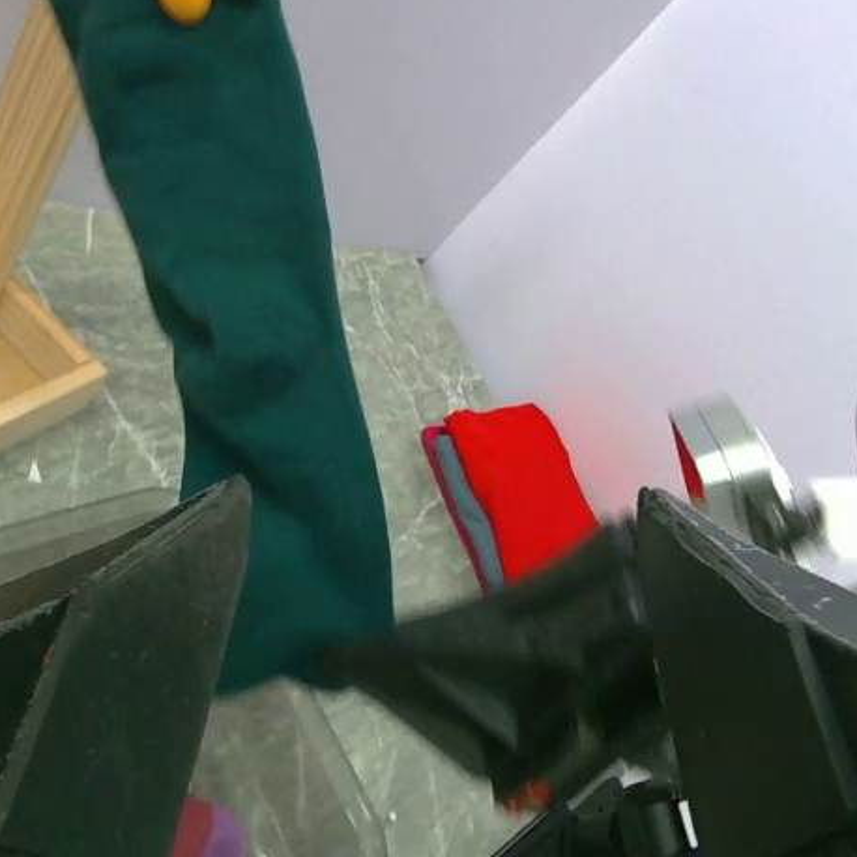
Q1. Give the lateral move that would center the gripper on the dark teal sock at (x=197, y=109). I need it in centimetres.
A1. Something like 7.4 cm to the left.

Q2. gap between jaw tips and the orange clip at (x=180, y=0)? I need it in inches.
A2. Looks like 6.0 in.

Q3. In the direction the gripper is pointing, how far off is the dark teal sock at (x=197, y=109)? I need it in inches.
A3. 4.6 in along the approach axis.

